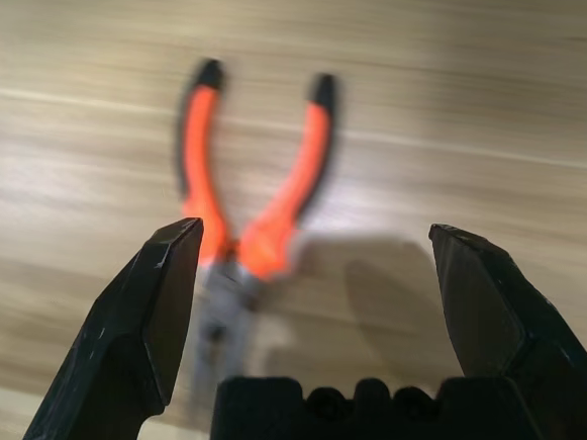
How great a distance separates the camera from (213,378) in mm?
177

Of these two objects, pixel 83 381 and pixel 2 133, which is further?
pixel 2 133

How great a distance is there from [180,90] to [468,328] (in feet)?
0.537

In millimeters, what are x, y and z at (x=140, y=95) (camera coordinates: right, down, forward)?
(-76, -62, 197)

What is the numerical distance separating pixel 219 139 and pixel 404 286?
0.107m

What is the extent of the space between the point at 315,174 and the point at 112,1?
145mm

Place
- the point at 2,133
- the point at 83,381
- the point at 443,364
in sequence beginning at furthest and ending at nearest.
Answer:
the point at 2,133 → the point at 443,364 → the point at 83,381

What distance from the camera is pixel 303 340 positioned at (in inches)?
6.86

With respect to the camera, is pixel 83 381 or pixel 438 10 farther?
pixel 438 10

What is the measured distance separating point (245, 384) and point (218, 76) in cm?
15.7

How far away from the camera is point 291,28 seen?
0.190m

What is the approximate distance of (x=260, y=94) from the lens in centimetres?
18.9

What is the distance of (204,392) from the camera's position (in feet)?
0.581

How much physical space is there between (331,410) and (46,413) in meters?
0.045

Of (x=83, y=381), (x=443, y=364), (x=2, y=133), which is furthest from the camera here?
(x=2, y=133)

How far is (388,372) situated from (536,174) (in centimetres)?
10.4

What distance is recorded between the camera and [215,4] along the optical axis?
0.646ft

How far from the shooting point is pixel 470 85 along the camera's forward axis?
177 millimetres

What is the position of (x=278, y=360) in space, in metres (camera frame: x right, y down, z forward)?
(-0.007, 0.061, 0.175)

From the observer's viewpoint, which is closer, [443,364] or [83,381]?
[83,381]

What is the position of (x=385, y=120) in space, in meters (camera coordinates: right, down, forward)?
(0.041, -0.045, 0.180)

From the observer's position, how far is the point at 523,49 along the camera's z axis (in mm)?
176

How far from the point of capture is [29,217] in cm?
19.8
